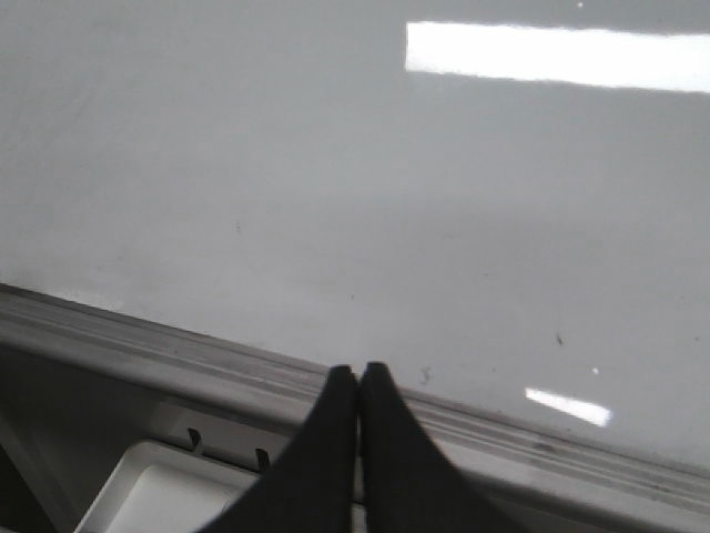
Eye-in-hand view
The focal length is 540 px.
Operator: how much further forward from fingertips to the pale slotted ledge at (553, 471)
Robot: 1.8 cm
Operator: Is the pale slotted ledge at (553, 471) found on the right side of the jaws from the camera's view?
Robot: yep
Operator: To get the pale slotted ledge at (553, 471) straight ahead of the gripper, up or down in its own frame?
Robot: down
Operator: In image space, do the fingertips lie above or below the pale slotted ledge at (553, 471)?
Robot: above
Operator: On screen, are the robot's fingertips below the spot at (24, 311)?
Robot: yep
